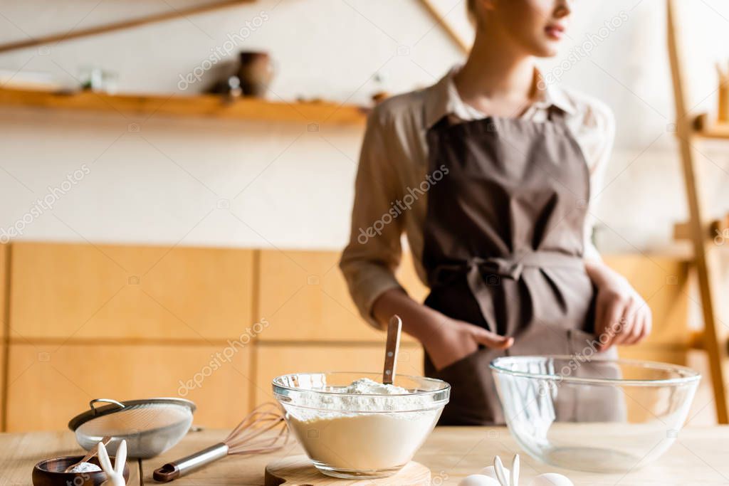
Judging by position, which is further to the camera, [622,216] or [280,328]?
[622,216]

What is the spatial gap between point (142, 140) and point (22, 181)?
0.41 m

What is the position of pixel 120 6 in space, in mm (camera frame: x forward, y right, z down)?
(2529, -841, -818)

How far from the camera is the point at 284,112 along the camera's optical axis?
98.5 inches

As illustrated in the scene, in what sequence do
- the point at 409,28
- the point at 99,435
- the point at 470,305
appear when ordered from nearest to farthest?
the point at 99,435 → the point at 470,305 → the point at 409,28

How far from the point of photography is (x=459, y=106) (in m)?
1.29

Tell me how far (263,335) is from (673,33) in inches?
68.1

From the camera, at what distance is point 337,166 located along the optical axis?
2.65 metres

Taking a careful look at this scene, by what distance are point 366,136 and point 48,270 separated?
1.34 m

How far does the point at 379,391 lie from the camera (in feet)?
2.35

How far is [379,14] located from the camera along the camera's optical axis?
269 centimetres

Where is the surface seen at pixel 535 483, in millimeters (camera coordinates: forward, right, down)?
(658, 153, 216)

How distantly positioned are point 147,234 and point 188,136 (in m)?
0.37

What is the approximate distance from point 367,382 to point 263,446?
0.66 ft

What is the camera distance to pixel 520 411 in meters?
0.79

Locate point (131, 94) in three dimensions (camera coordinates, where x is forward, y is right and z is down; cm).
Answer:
(241, -77, -49)

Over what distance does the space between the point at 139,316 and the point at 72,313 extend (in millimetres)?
196

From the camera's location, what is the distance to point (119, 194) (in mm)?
2506

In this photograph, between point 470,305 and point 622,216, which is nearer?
point 470,305

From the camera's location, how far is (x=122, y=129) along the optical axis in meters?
2.53

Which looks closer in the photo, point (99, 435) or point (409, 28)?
point (99, 435)

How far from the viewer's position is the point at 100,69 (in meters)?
2.50

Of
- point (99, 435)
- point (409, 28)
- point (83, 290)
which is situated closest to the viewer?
point (99, 435)
